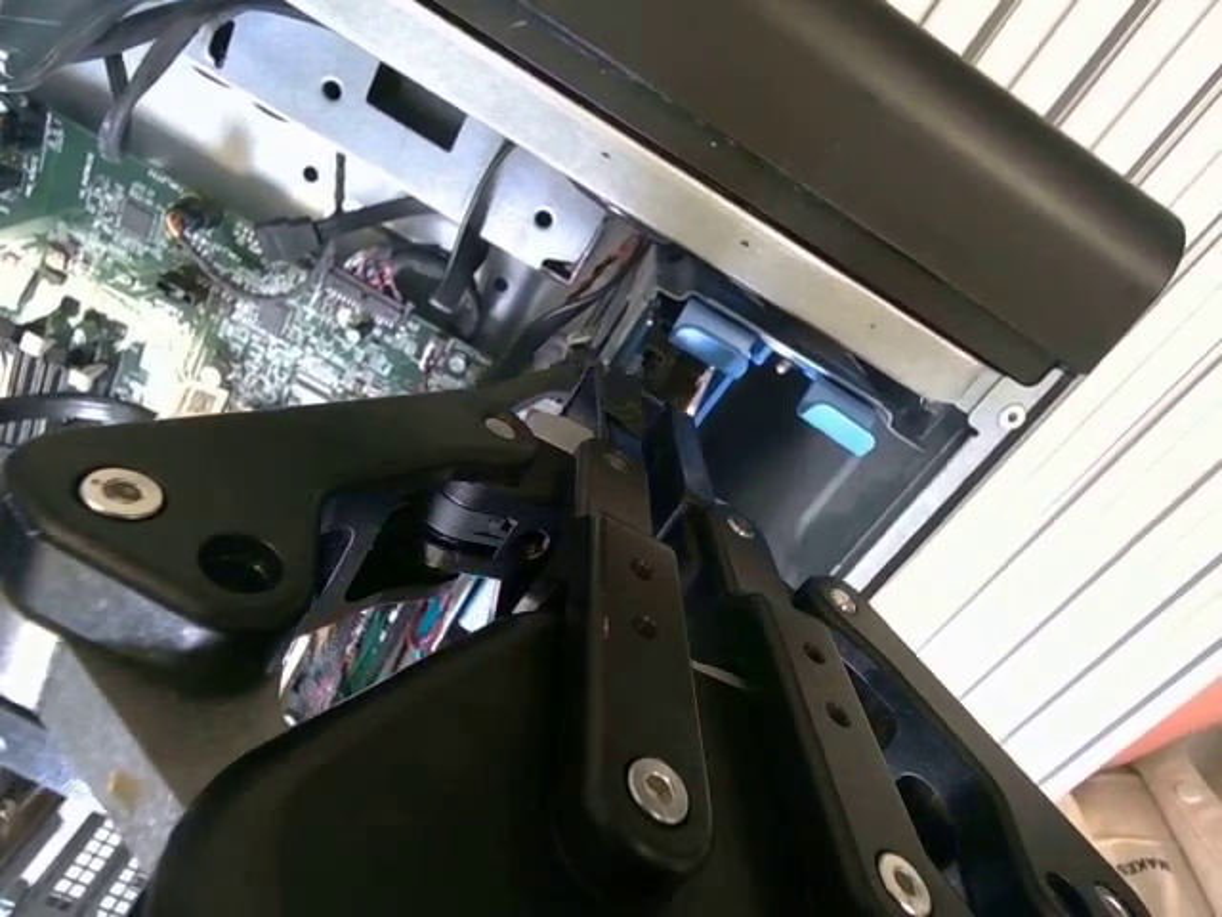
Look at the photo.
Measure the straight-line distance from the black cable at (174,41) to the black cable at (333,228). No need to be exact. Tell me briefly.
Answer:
Around 123 millimeters.
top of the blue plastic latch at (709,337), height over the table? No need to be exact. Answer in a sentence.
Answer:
Its top is 156 millimeters up.
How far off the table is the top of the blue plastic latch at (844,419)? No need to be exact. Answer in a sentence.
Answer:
Its top is 159 millimeters up.
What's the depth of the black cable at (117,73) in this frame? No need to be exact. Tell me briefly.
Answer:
Depth: 167 millimeters.
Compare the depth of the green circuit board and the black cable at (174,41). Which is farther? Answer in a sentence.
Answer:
The farther one is the green circuit board.
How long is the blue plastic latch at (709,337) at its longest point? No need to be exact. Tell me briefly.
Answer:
About 17 millimeters.
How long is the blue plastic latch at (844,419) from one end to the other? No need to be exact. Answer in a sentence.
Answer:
That's around 17 millimeters.
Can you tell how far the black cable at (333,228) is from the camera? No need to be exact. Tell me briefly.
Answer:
Estimated at 261 millimeters.
